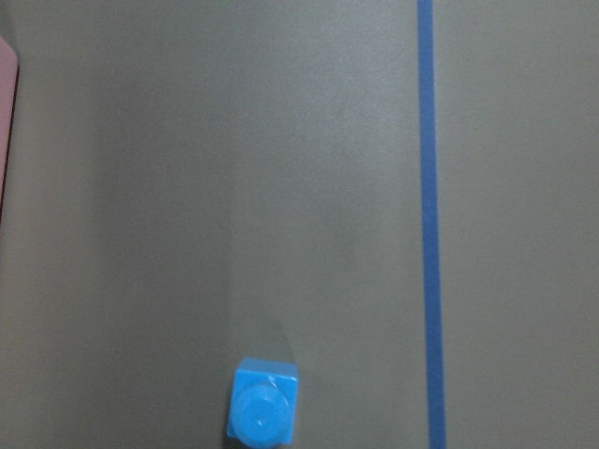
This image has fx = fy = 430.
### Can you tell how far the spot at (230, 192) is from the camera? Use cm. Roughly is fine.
It's 26 cm away.

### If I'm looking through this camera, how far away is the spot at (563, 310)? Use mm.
Estimated at 259 mm.

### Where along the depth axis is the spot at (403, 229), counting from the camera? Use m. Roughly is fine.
I'd estimate 0.26 m.

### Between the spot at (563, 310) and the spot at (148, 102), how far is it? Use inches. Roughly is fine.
About 11 in, straight-line.

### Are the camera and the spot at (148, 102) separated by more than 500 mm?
no

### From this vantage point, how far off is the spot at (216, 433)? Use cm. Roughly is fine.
24 cm, roughly.

